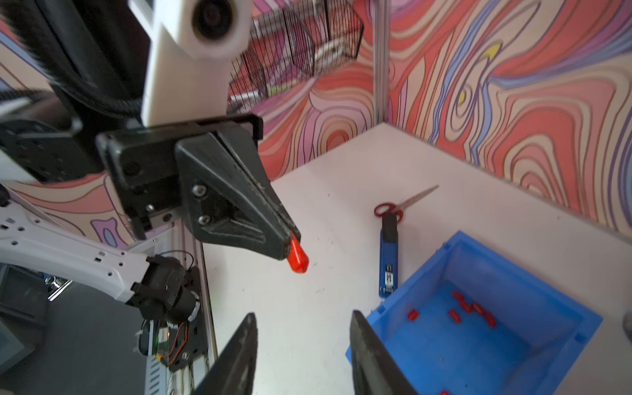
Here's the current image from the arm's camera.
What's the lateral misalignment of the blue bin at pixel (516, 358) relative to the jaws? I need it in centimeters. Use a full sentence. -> The off-center distance of the blue bin at pixel (516, 358) from the gripper centerline is 30 cm right.
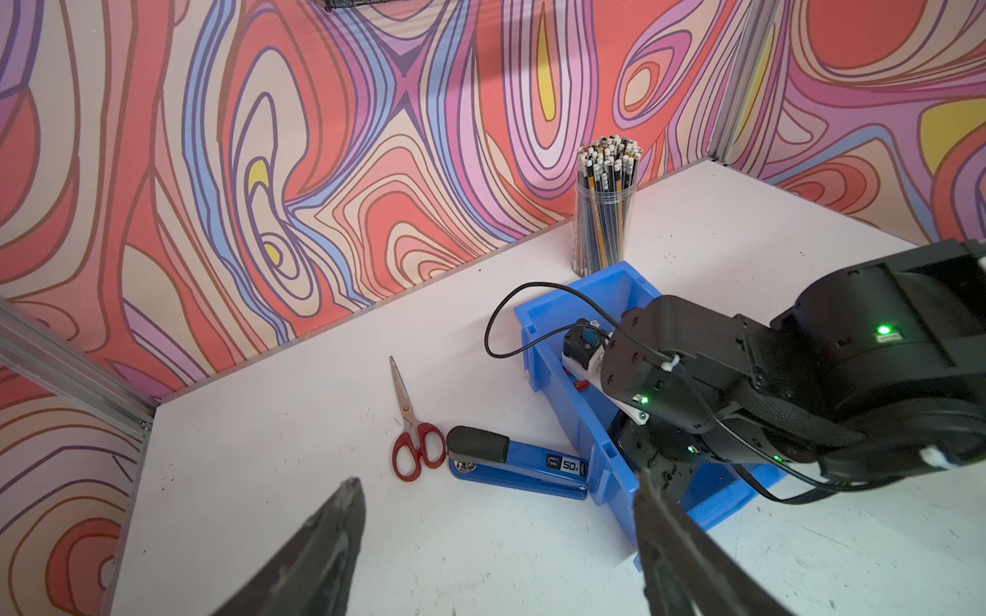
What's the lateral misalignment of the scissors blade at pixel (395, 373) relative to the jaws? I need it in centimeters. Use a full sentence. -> The off-center distance of the scissors blade at pixel (395, 373) from the gripper centerline is 14 cm left.
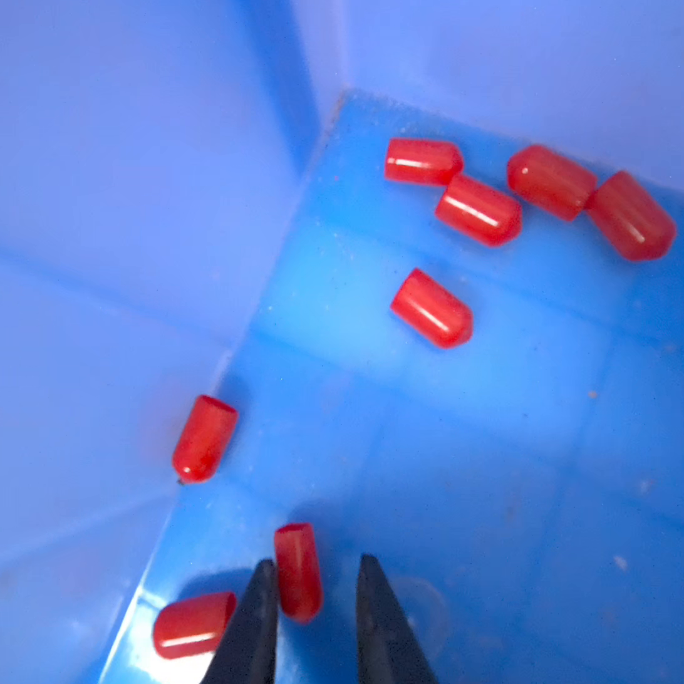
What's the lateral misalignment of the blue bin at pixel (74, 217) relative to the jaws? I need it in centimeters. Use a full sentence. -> The off-center distance of the blue bin at pixel (74, 217) from the gripper centerline is 4 cm left.
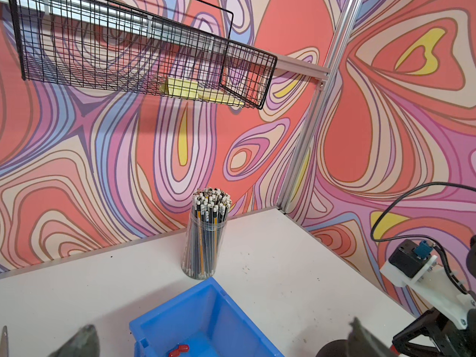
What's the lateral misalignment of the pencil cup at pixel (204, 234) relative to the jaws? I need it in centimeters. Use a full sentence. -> The off-center distance of the pencil cup at pixel (204, 234) from the gripper centerline is 3 cm left.
